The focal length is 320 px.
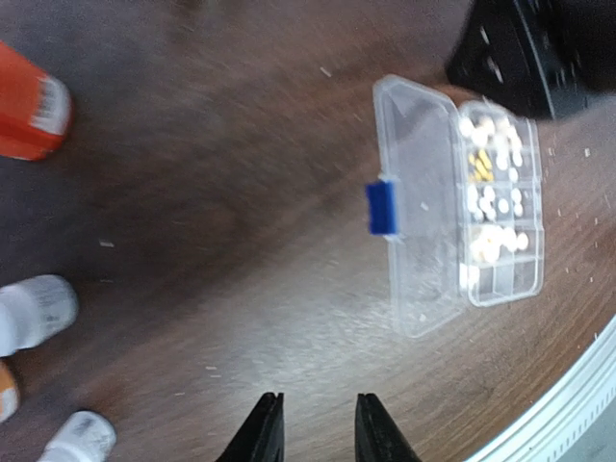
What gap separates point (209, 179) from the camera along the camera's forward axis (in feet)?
0.548

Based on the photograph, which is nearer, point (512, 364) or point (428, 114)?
point (428, 114)

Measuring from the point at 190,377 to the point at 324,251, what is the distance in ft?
0.363

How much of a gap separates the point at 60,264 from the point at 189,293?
0.087 meters

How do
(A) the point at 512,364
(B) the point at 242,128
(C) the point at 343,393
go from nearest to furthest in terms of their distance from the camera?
(B) the point at 242,128 < (C) the point at 343,393 < (A) the point at 512,364

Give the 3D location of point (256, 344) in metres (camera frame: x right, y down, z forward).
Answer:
(-0.035, 0.059, 0.178)

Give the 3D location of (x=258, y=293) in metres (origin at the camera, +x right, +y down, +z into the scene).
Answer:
(-0.032, 0.029, 0.176)

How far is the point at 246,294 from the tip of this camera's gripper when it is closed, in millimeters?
94

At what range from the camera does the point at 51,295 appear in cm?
13.4

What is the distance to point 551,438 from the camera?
9.26 inches

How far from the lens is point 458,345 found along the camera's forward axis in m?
0.202

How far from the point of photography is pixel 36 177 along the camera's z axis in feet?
0.479

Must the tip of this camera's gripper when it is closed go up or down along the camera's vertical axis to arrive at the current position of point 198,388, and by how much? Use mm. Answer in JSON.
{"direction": "down", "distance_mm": 36}

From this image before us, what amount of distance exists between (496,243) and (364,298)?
3.77 inches

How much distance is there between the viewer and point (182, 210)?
0.166 m

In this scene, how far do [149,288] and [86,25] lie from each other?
0.587 ft

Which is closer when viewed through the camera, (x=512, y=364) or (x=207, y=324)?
(x=207, y=324)

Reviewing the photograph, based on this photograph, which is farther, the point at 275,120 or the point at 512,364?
the point at 512,364

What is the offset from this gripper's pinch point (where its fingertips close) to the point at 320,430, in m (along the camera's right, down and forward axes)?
(0.001, 0.072, 0.096)

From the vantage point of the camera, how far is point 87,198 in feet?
0.506

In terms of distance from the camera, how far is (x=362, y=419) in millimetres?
80

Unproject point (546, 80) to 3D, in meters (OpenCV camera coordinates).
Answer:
(0.089, -0.062, 0.094)

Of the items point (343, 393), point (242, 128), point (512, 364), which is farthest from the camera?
point (512, 364)

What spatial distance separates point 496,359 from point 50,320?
0.962 feet

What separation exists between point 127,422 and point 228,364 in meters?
0.088

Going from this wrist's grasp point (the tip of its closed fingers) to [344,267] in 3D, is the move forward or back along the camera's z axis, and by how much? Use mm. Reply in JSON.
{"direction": "forward", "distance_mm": 91}

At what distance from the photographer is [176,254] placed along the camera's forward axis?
0.167 m
